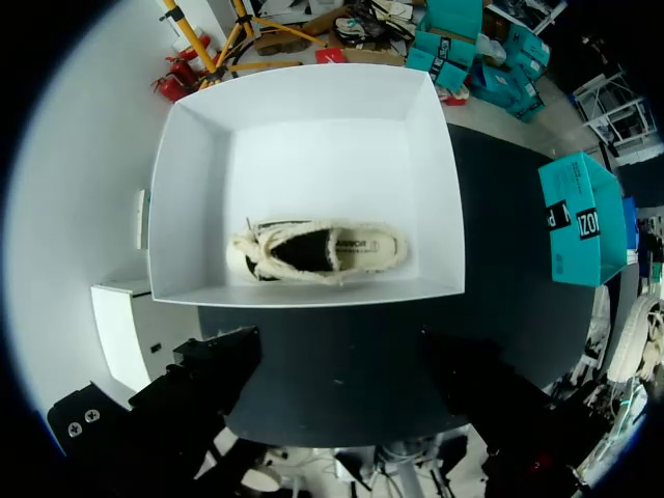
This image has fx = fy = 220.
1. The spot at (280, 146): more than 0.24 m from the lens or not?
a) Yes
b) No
a)
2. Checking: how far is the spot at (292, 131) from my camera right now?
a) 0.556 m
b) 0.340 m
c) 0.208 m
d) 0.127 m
b)
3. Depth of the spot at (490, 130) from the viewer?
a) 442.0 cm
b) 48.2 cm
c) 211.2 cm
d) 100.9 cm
d)
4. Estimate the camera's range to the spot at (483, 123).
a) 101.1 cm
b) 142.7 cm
a)
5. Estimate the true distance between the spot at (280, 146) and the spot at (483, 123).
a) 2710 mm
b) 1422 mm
b)
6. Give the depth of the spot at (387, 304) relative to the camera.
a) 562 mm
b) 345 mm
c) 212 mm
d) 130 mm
b)
